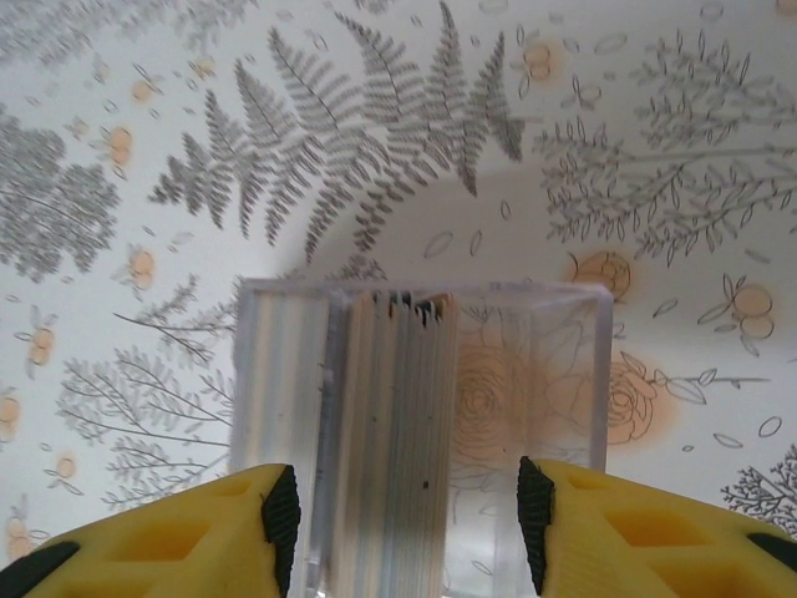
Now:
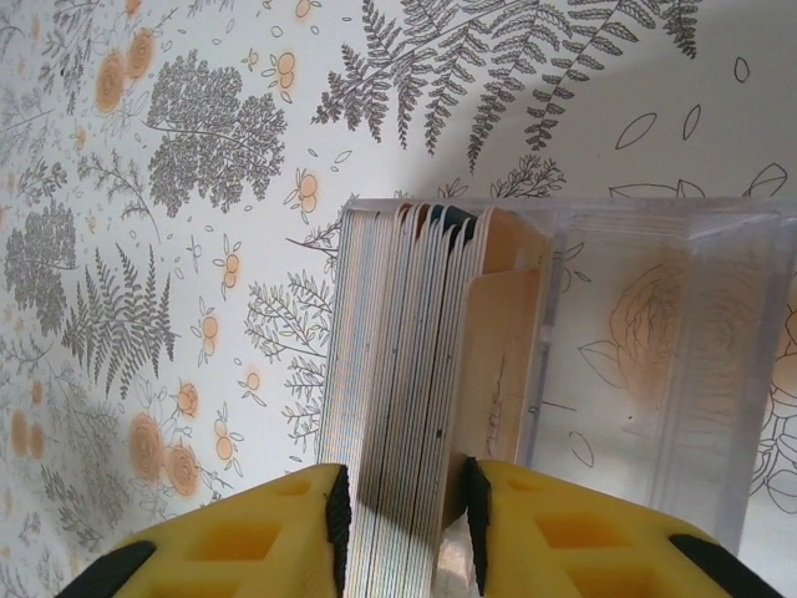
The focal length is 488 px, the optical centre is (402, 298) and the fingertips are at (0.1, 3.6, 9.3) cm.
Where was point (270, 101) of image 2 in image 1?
[100, 173]
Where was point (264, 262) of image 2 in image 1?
[86, 337]
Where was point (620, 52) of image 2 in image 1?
[426, 184]
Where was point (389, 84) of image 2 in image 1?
[231, 177]
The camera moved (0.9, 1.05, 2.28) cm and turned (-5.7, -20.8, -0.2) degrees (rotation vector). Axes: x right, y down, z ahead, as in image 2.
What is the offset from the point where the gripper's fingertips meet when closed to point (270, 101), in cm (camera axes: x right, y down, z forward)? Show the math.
Match in image 1: (100, 173)
Lens distortion: small
Corrected for the turn = (100, 173) rotated by (5.7, 20.8, 0.2) degrees = (303, 140)
Shift in y = 140 - 101 = 39 px
Pixels from centre = 140 - 298 = -158 px
Depth = (focal length * move down - pixels from centre * move ahead) / shift = (488 * 1.05 - (-158) * 2.28) / 39 = (512.4 - (-360.24)) / 39 = 872.64 / 39 = 22.4 cm
Right of the camera = (x - centre x) * depth / focal length = (270 - 402) * 22.4 / 488 = -6.1 cm
Down from the camera = (y - centre y) * depth / focal length = (101 - 298) * 22.4 / 488 = -9.0 cm
From the fingertips = (right, down, depth) - fingertips = (-6.1, -9.0, 22.4) - (0.1, 3.6, 9.3) = (-6.2, -12.6, 13.1) cm
Is that point where the fingertips would close? no
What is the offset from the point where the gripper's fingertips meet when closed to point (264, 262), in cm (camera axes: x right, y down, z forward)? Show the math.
Match in image 1: (86, 337)
Lens distortion: small, but the parallax is too slight for a reliable depth
Depth ~ 22.5 cm
Right of the camera = (x - centre x) * depth / focal length = (264 - 402) * 22.5 / 488 = -6.4 cm
Down from the camera = (y - centre y) * depth / focal length = (262 - 298) * 22.5 / 488 = -1.7 cm
From the fingertips = (right, down, depth) - fingertips = (-6.4, -1.7, 22.5) - (0.1, 3.6, 9.3) = (-6.5, -5.3, 13.2) cm
Is that point where the fingertips would close? no
